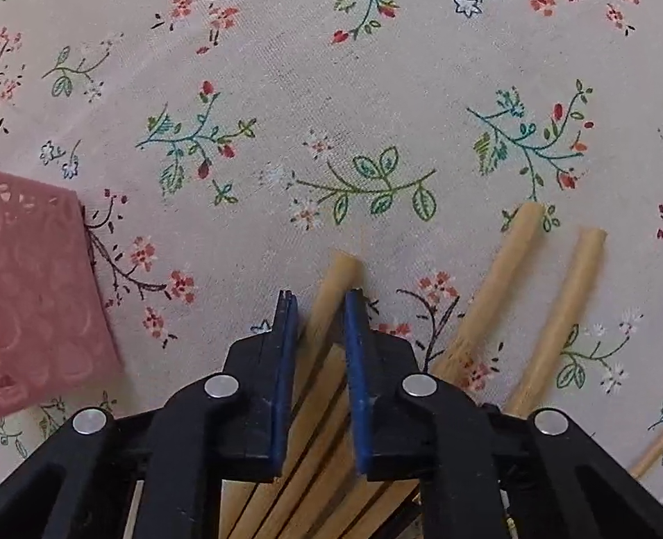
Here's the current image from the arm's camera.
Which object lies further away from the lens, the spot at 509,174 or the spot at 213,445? The spot at 509,174
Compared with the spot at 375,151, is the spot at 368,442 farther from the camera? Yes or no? No
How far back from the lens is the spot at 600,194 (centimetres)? 12.0 cm
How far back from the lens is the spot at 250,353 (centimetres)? 9.9 cm
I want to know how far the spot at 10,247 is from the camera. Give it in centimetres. 9.4 cm
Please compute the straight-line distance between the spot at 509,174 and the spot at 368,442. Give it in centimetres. 9.1 cm
